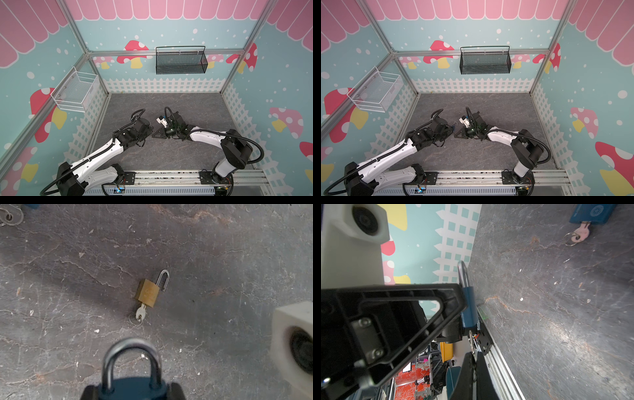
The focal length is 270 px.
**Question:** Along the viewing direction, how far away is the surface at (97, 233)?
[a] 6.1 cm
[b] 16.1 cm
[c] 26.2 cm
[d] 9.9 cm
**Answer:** [c]

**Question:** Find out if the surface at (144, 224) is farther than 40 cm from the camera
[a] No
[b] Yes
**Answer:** [a]

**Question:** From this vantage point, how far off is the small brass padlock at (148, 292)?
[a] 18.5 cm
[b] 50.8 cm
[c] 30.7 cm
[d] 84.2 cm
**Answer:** [c]

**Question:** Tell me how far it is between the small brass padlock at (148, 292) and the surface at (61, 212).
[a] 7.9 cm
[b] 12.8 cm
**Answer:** [b]

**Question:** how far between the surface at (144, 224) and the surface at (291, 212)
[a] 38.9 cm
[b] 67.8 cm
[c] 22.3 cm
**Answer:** [a]

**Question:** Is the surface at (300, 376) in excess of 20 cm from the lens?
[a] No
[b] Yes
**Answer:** [a]

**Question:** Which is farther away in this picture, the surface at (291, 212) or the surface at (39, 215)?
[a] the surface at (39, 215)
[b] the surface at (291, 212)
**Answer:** [b]

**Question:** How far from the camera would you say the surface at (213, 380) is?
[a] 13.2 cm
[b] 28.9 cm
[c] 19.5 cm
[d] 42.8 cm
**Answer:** [d]

